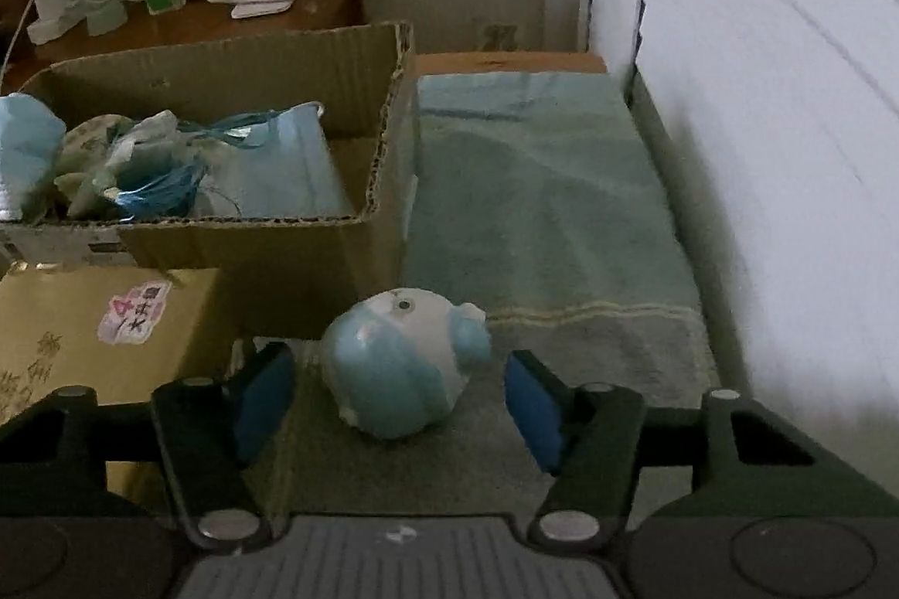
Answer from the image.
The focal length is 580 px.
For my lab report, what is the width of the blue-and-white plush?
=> ~5 cm
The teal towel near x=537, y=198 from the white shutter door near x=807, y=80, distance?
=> ~13 cm
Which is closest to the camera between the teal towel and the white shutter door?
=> the white shutter door
